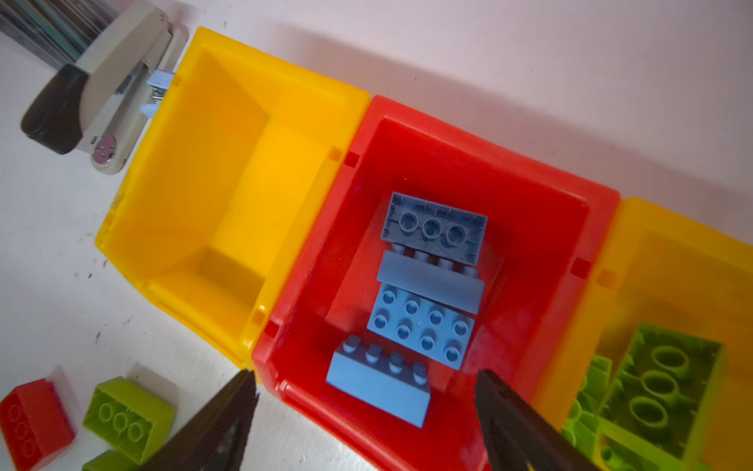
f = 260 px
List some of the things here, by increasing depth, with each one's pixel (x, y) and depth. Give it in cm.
red plastic bin: [547, 225]; 13.9 cm
green toy brick: [580, 429]; 15.0 cm
blue toy brick: [400, 389]; 15.7 cm
blue toy brick: [461, 291]; 15.7 cm
blue toy brick: [441, 333]; 16.8 cm
blue toy brick: [444, 231]; 17.7 cm
green toy brick: [134, 420]; 21.1 cm
yellow plastic bin: [211, 214]; 22.3 cm
stapler: [92, 105]; 22.5 cm

